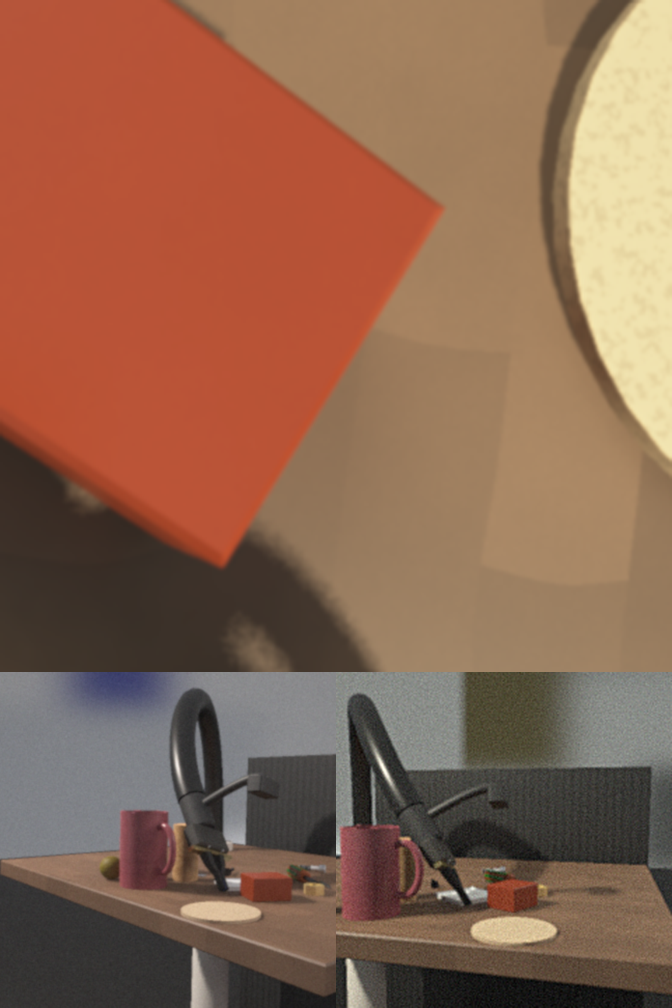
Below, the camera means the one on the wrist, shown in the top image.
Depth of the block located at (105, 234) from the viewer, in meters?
0.104
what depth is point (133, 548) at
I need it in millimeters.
133
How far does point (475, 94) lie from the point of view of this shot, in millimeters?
158
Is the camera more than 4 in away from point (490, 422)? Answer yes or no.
yes
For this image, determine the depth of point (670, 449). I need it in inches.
6.2
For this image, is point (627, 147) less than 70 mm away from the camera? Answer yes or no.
no
